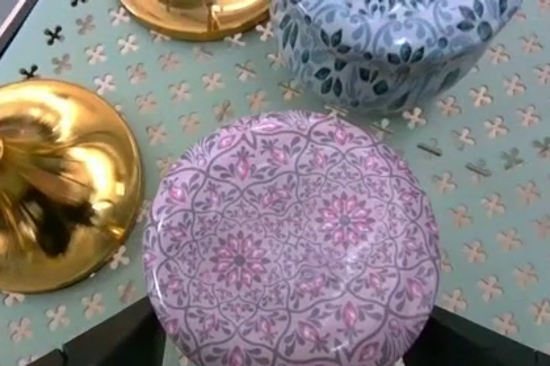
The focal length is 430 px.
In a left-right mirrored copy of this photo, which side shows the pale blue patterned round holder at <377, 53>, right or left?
left
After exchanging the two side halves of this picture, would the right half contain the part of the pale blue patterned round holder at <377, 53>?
no
